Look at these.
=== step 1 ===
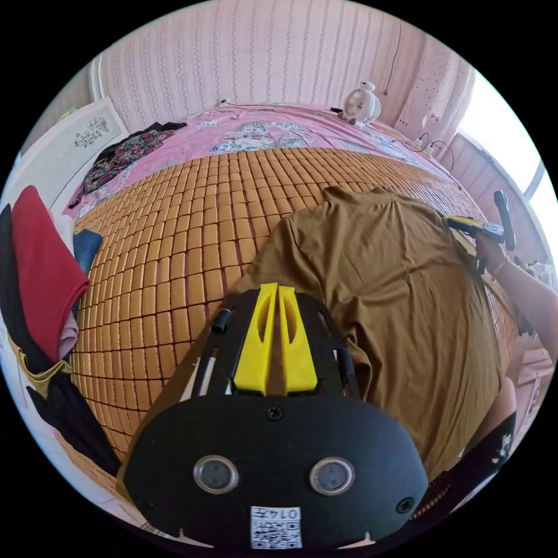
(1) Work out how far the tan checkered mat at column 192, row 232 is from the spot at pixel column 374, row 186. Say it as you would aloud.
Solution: Thirty-five centimetres
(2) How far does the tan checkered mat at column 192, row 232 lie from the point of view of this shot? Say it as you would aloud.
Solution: Nineteen centimetres
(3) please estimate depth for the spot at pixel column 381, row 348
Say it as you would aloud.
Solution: Fifteen centimetres
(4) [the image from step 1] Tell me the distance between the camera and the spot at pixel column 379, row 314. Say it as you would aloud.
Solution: Seventeen centimetres
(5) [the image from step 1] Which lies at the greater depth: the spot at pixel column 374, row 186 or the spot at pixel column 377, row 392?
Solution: The spot at pixel column 374, row 186
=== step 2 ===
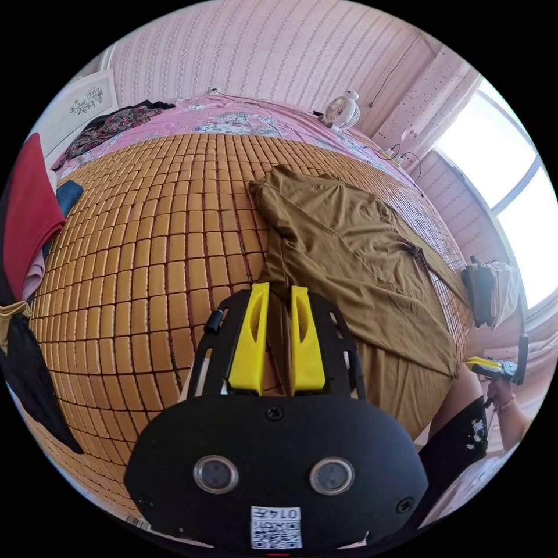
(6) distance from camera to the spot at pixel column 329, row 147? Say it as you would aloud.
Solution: Forty-three centimetres
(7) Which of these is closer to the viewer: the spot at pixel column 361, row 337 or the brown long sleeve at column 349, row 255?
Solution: The spot at pixel column 361, row 337
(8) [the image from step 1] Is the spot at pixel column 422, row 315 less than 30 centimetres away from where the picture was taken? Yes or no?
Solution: Yes
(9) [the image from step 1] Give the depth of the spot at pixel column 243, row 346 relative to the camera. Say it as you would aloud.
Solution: Seven centimetres
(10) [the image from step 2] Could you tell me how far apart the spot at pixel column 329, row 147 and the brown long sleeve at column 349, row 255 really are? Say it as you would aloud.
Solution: Forty-eight centimetres
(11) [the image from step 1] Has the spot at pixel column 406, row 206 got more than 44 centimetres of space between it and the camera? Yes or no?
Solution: No
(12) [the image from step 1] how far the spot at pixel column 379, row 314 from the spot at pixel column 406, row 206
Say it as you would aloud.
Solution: Twenty-five centimetres
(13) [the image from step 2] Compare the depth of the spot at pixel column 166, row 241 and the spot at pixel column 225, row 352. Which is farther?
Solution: The spot at pixel column 166, row 241
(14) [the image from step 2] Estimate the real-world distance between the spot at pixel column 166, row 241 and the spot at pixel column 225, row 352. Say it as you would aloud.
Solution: Sixteen centimetres
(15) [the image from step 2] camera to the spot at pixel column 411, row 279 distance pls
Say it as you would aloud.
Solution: Twenty-six centimetres
